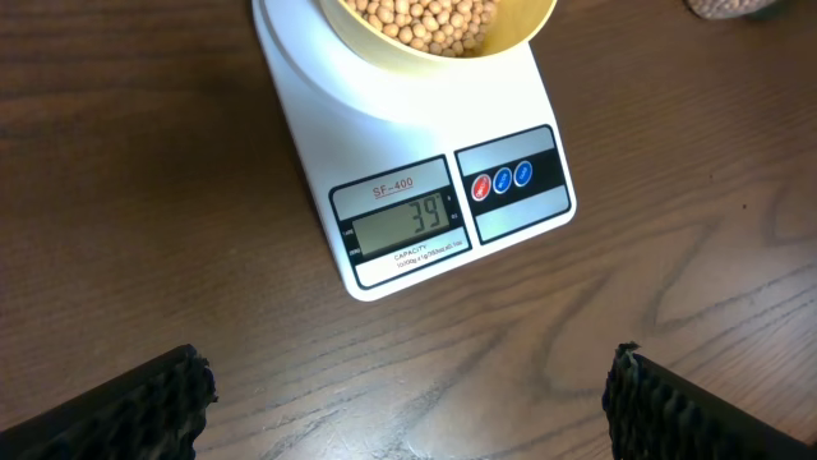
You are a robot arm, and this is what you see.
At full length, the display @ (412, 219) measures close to 0.051 metres.
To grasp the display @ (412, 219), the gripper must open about 0.018 metres.
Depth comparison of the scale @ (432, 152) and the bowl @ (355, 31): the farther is the scale.
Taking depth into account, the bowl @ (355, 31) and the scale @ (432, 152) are 0.077 metres apart.
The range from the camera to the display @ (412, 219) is 0.223 metres.
